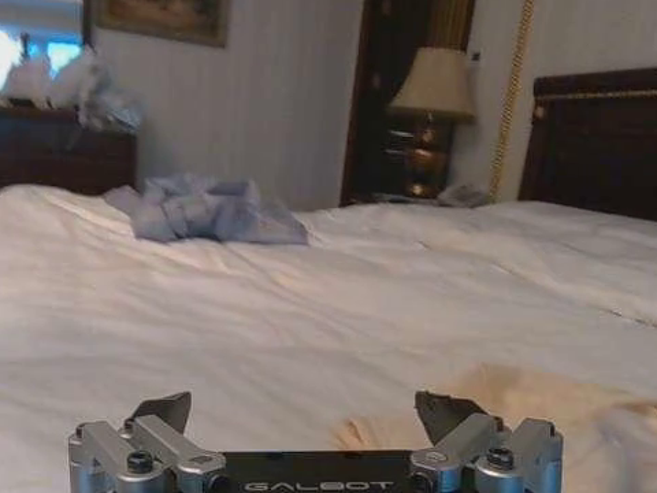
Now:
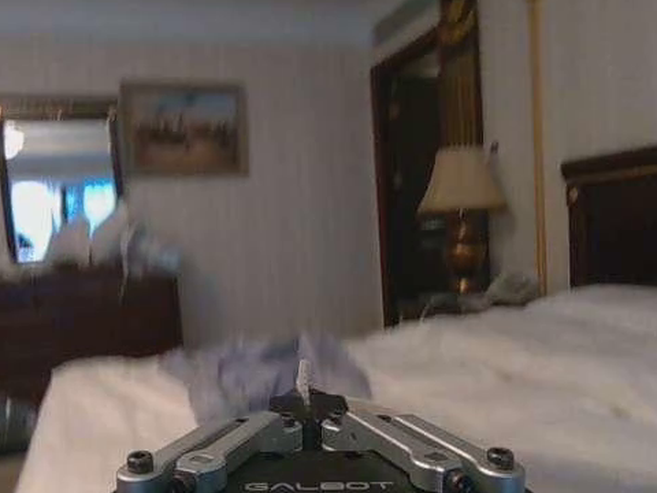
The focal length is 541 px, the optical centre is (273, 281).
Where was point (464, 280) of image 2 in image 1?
[419, 185]
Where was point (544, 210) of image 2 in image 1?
[509, 126]
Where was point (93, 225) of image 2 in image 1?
[55, 65]
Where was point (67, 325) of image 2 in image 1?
[16, 166]
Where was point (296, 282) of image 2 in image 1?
[257, 168]
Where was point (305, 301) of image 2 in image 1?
[263, 189]
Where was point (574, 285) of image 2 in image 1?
[520, 199]
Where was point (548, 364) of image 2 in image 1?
[474, 240]
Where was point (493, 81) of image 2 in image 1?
out of view
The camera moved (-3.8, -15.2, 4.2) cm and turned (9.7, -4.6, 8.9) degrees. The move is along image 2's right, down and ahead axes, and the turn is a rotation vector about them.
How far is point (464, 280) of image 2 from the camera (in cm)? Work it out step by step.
Same point in image 1: (419, 185)
Lens distortion: small
Corrected for the turn = (419, 185) rotated by (-9.7, 4.6, -8.9) degrees = (454, 251)
Parallax in y = 251 − 280 = -29 px
Pixels from centre = 251 − 281 = -30 px
Depth = (focal length × move down − pixels from centre × move ahead) / parallax = (541 × (-15.2) − (-30) × 4.2) / (-29) = (-8223.2 − (-126)) / (-29) = -8097.2 / (-29) = 279.2 cm
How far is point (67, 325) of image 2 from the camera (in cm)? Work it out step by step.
Same point in image 1: (16, 166)
Lens distortion: small
Corrected for the turn = (16, 166) rotated by (-9.7, 4.6, -8.9) degrees = (64, 297)
Parallax in y = 297 − 325 = -28 px
Pixels from centre = 297 − 281 = 16 px
Depth = (focal length × move down − pixels from centre × move ahead) / parallax = (541 × (-15.2) − 16 × 4.2) / (-28) = (-8223.2 − 67.2) / (-28) = -8290.4 / (-28) = 296.1 cm
